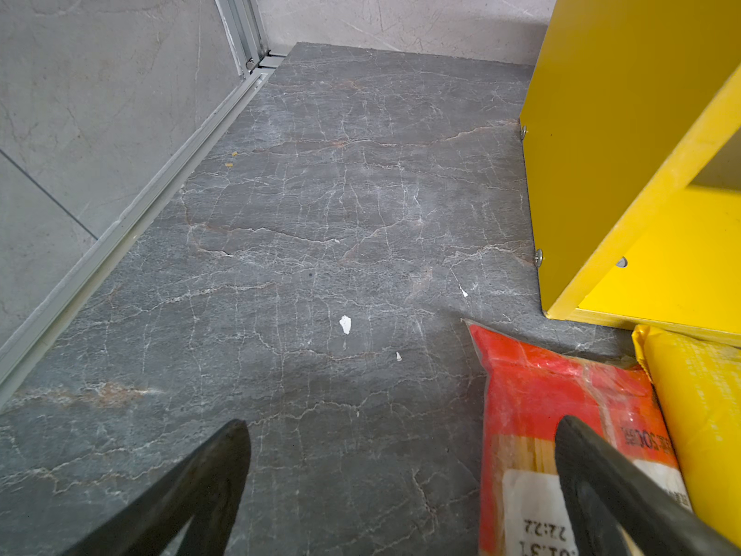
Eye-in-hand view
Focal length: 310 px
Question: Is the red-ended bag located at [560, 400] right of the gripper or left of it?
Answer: right

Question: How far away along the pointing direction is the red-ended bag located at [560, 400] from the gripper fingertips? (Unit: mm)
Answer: 25mm

